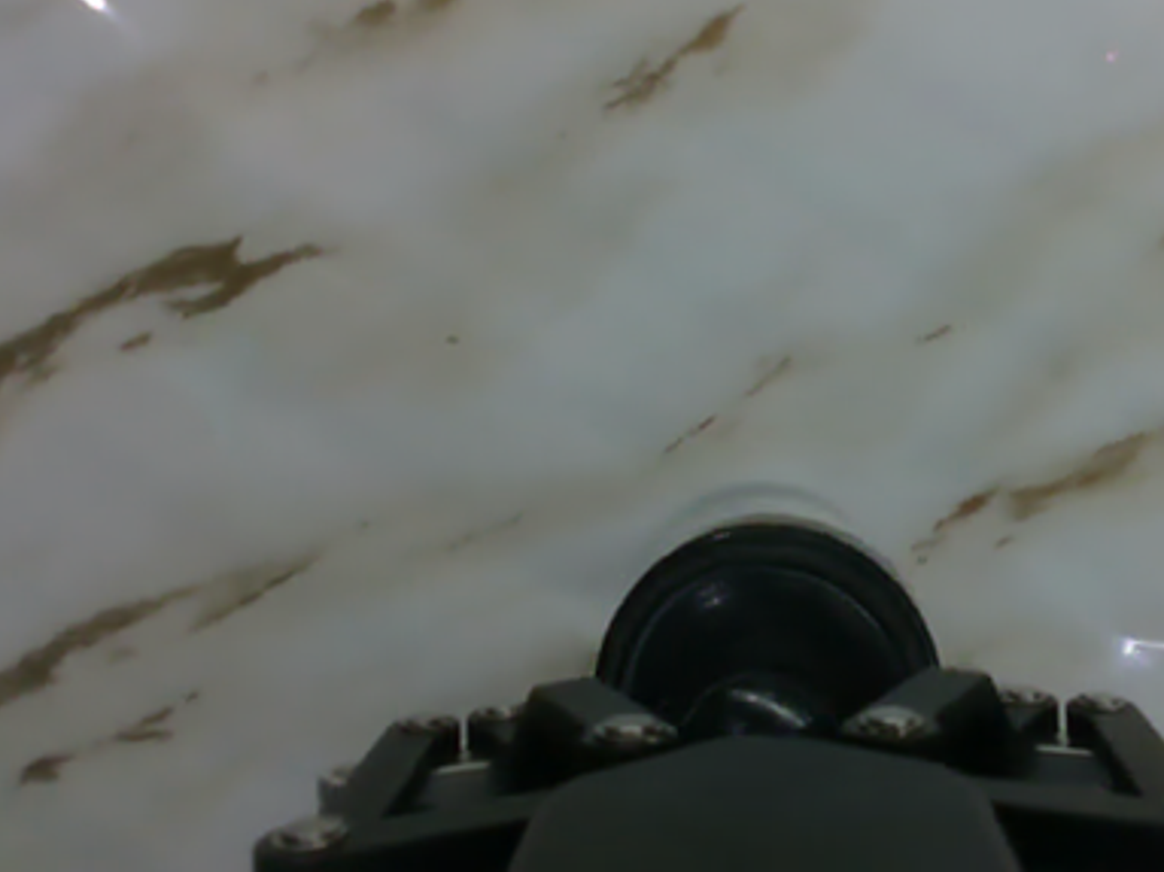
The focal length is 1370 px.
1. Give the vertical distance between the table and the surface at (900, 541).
Around 0 millimeters.
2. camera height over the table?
Around 364 millimeters.
